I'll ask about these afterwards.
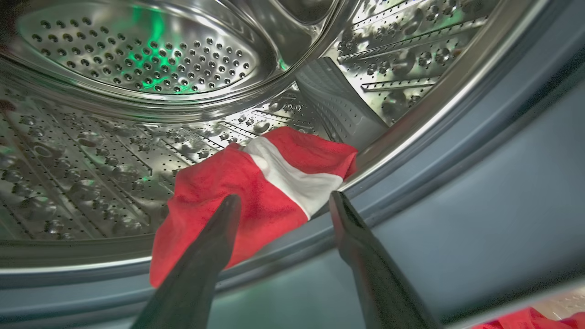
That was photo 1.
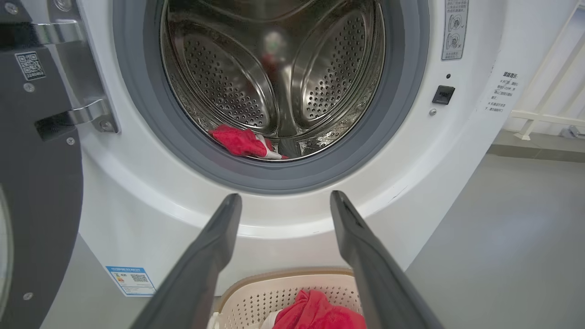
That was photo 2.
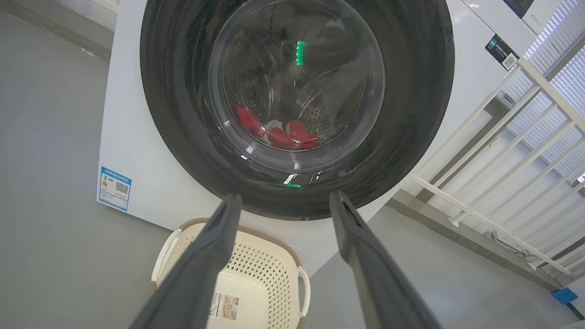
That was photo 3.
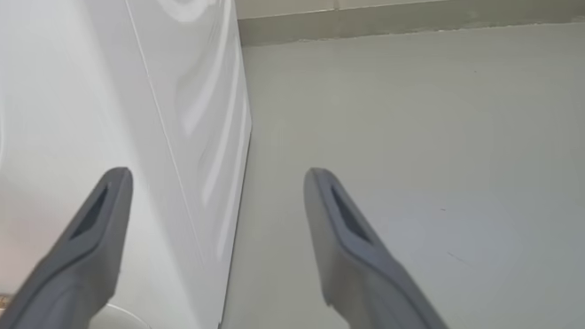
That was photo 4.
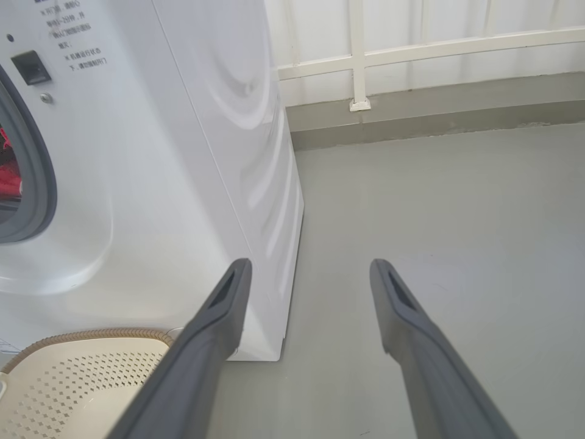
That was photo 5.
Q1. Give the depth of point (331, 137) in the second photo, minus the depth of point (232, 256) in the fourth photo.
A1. -8.8 inches

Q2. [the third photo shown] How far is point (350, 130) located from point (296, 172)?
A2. 5.2 inches

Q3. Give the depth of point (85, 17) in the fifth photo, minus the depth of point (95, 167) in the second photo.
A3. -3.3 inches

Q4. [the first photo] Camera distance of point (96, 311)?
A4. 4.6 inches

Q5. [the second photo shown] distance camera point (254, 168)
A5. 12.9 inches

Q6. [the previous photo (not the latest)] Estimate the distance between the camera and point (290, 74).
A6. 34.0 inches

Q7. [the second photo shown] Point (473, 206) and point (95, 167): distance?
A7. 41.2 inches

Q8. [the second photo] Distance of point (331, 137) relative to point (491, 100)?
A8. 7.8 inches

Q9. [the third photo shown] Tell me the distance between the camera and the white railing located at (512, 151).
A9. 47.4 inches

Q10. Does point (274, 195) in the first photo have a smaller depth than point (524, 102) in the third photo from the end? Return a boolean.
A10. true

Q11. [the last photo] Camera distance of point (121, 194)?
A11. 10.1 inches

